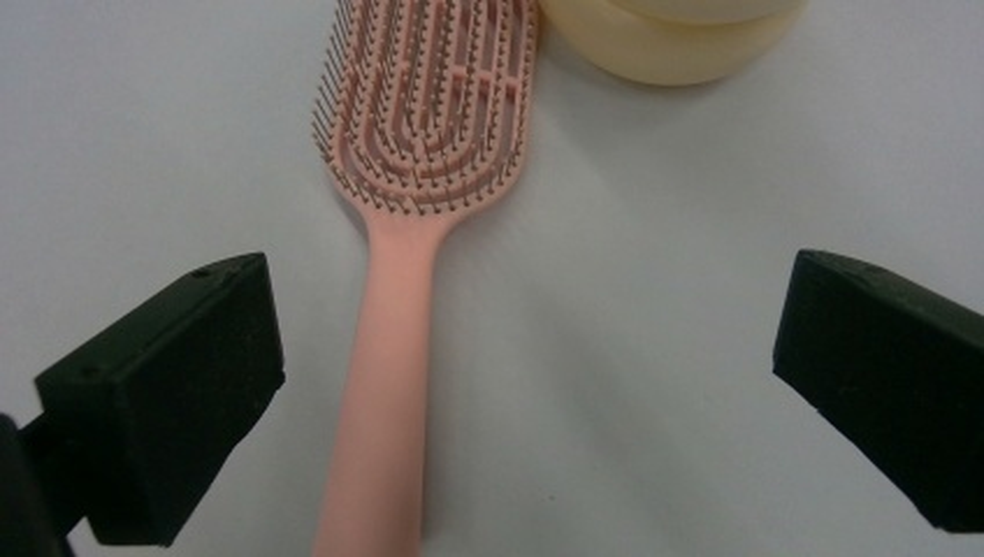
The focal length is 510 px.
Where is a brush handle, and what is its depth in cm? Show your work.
Position in the image: (374, 493)
Edges: (344, 391), (425, 397)
Apparent span = √((425 − 344)² + (397 − 391)²) = 81 px
Physical span ≈ 2.4 cm
Distance = focal length × physical span ÷ apparent span = 510 × 2.4 ÷ 81 = 15.1 cm
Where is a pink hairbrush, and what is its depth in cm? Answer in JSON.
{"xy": [421, 110], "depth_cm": 17.6}
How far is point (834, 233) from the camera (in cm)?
18.3
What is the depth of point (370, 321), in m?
0.153
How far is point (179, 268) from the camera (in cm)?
17.9
